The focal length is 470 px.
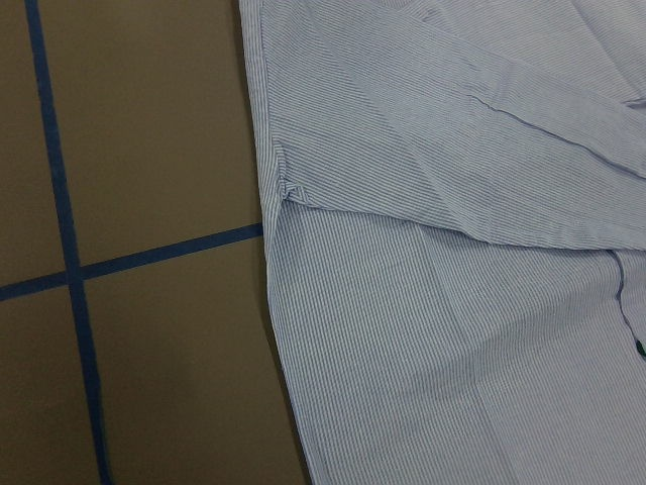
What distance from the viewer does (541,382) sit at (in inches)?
13.22

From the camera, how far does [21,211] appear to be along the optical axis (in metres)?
0.329

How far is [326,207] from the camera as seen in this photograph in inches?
14.17

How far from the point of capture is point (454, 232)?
0.363 m

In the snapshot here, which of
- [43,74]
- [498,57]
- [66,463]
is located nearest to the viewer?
[66,463]

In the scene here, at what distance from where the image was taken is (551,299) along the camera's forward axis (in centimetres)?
35.3

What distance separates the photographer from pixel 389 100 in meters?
0.393

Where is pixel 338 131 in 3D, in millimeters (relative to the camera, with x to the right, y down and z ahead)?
(12, -91, 376)

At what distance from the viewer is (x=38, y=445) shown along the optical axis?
0.287 metres

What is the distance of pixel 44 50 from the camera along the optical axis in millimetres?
370

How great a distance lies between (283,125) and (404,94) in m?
0.108

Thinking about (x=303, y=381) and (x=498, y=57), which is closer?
(x=303, y=381)

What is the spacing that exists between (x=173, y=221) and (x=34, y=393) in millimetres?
140

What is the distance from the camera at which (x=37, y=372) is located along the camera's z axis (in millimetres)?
300

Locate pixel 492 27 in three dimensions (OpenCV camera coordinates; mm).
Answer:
(155, -200, 431)

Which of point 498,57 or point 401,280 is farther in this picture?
point 498,57

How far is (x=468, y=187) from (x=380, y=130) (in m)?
0.085

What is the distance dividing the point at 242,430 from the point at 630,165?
1.248 feet

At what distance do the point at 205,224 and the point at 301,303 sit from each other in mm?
91

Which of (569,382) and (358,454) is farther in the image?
(569,382)

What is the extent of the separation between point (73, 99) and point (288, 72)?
0.169 m

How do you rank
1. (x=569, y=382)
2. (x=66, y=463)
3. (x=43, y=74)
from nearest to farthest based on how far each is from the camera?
(x=66, y=463)
(x=569, y=382)
(x=43, y=74)

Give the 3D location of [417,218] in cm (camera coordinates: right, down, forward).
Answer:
(7.2, -2.0, 36.2)
